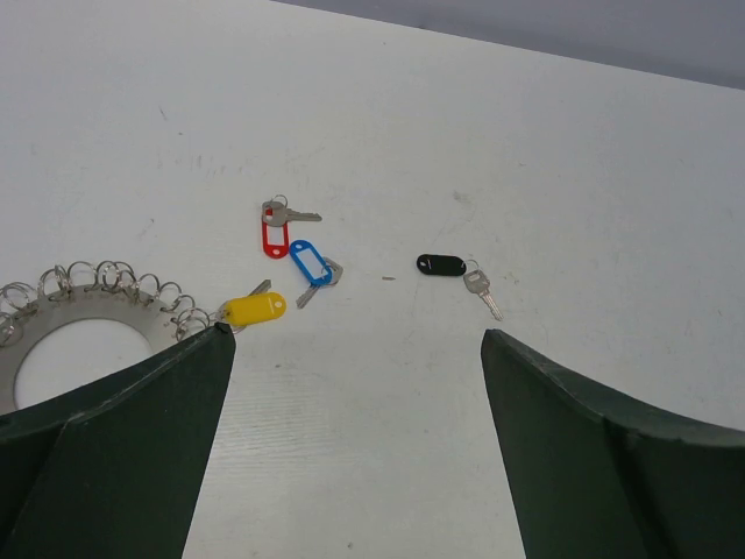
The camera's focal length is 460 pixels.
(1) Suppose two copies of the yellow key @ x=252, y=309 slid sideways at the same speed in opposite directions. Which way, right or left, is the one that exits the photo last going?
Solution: right
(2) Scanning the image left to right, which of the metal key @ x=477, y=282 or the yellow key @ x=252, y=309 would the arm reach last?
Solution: the metal key
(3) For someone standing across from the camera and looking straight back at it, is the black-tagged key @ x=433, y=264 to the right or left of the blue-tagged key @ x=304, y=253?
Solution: left
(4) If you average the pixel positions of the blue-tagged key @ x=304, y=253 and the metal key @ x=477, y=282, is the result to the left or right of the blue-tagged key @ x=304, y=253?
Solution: right
